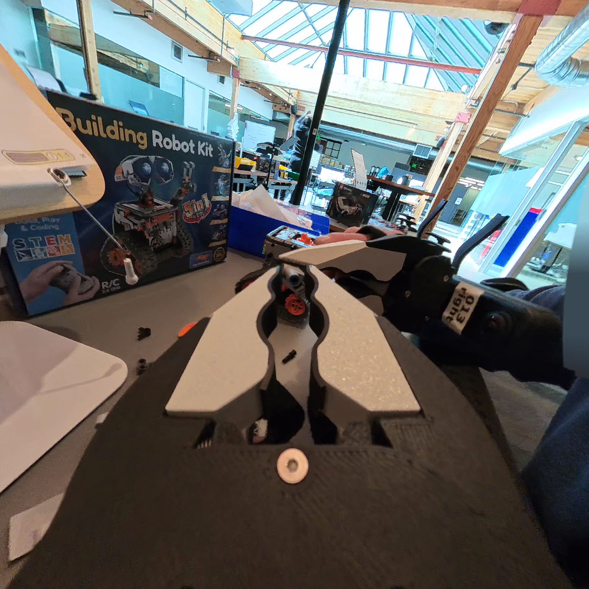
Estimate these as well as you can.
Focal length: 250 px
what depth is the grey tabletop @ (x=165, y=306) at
0.359 m
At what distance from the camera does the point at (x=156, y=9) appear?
4.615 m
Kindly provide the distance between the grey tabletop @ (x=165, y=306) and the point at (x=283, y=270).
0.268 m
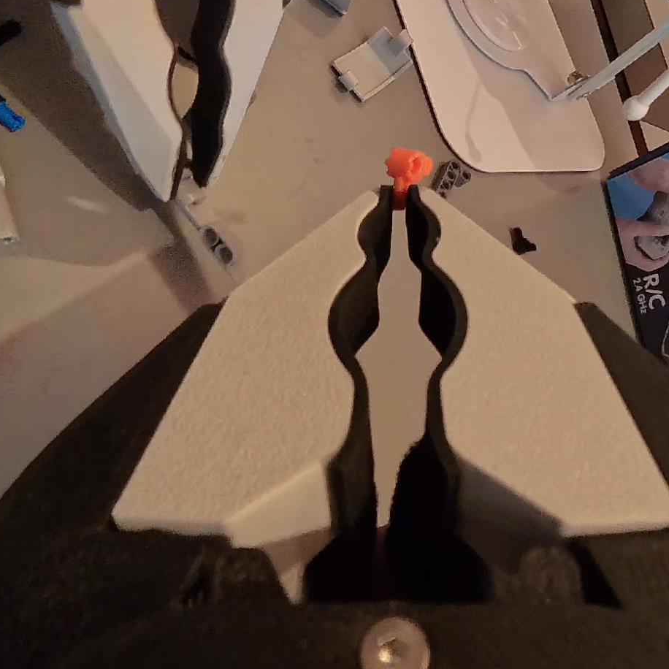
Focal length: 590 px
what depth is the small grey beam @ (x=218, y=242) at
0.216 m
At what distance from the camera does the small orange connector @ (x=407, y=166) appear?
0.137 m
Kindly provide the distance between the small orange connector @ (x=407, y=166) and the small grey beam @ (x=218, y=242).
0.099 m
